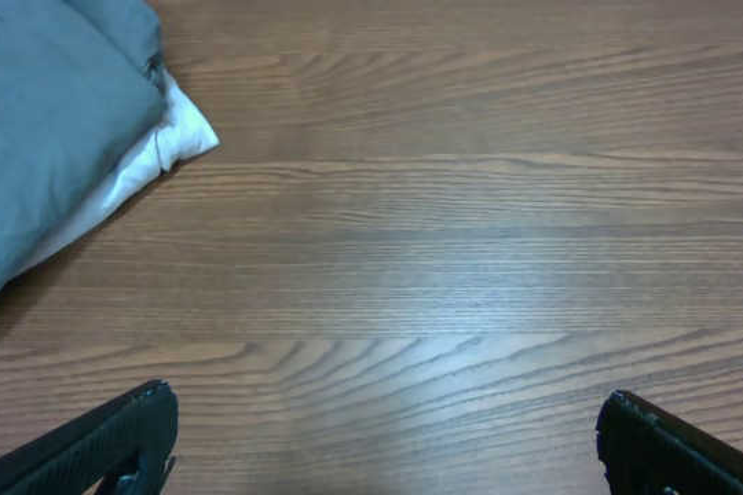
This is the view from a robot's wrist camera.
How far forward, along the gripper's axis, is the grey cloth at (57, 101) from the tips of the jaws? In cm, please. Estimated 27.0 centimeters.
Left or right of the claw is the grey cloth at (57, 101)? Should be left.
Work out whether, in its camera frame, the gripper shifts up or down to point straight at the grey cloth at (57, 101). Shift up.
